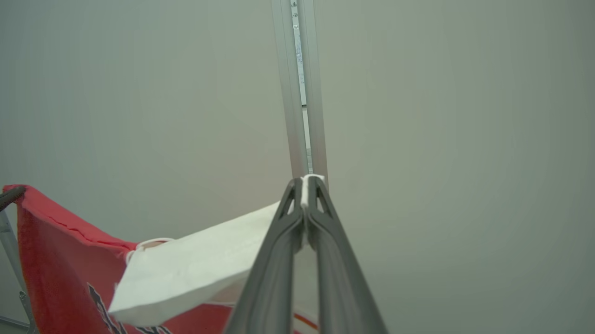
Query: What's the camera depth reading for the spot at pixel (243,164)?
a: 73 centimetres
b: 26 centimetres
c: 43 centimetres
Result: c
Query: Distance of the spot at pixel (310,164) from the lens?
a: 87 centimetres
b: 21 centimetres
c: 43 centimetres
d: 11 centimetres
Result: c
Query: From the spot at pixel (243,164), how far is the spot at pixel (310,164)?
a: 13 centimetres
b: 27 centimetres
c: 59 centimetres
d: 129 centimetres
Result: a
